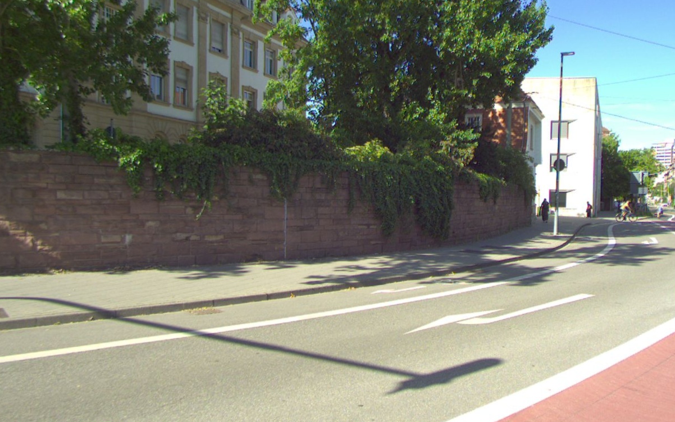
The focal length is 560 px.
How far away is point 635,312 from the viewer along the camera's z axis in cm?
785

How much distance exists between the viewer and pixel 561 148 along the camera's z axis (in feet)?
183

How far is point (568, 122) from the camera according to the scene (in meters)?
56.2

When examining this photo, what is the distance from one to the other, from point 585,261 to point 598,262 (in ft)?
1.20

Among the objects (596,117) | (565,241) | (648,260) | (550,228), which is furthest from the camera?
(596,117)

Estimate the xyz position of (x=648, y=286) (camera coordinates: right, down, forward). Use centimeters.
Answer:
(648, 140, 1050)

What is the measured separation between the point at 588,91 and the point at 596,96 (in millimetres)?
926

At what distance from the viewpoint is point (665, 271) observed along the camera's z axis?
1269 centimetres

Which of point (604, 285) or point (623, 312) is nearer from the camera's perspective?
point (623, 312)

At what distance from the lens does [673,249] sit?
18.9 metres

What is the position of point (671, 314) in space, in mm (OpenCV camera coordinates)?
(5101, 1423, 7719)

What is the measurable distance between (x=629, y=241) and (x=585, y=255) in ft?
22.8

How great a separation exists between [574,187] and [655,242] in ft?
119

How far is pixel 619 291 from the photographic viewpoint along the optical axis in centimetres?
981

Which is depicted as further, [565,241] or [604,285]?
[565,241]

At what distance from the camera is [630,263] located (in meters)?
14.6

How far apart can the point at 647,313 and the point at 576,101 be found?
175ft

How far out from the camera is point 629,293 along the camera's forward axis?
9588mm

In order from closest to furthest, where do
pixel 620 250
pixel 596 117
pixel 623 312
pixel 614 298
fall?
pixel 623 312
pixel 614 298
pixel 620 250
pixel 596 117

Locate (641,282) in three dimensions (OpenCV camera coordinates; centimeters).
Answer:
(651, 138, 1083)

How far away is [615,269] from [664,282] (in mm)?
2535

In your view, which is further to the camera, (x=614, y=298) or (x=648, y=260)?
(x=648, y=260)

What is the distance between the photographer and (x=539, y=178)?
57272 mm
